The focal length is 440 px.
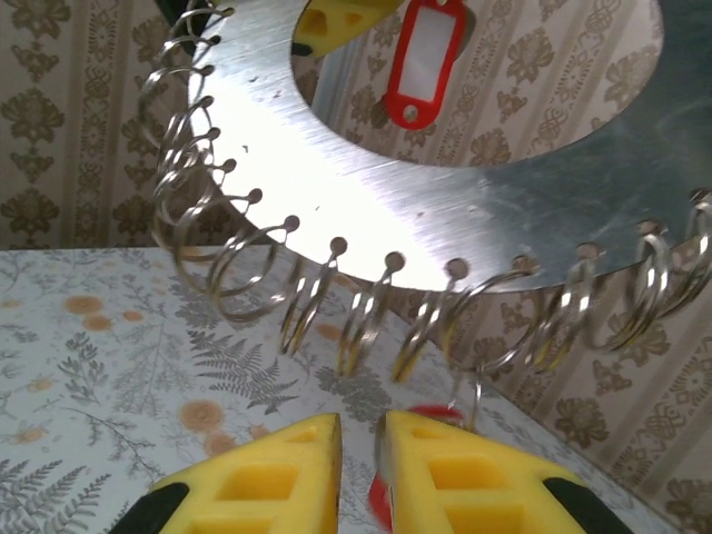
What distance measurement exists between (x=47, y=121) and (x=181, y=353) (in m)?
0.385

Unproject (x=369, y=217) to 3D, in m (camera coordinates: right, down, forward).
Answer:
(0.002, -0.010, 0.085)

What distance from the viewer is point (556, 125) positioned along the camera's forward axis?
1.898 feet

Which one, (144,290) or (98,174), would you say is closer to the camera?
(144,290)

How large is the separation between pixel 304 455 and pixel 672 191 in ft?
0.262

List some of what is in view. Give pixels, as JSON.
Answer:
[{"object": "red tag", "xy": [379, 500]}]

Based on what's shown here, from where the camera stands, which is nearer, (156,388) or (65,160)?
(156,388)

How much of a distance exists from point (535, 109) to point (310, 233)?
60.9 cm

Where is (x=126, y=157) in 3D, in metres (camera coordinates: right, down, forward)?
(-0.363, -0.170, 0.671)

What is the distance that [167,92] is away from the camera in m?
0.665

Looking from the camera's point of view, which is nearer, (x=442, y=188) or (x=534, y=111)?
(x=442, y=188)

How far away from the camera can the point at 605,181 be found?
0.263 ft

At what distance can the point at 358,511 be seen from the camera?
0.369 meters

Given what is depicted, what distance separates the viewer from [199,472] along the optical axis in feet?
0.220

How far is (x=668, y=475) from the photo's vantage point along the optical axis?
504 millimetres

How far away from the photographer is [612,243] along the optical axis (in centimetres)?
7.6

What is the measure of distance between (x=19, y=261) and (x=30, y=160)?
154mm

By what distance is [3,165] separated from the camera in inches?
22.58
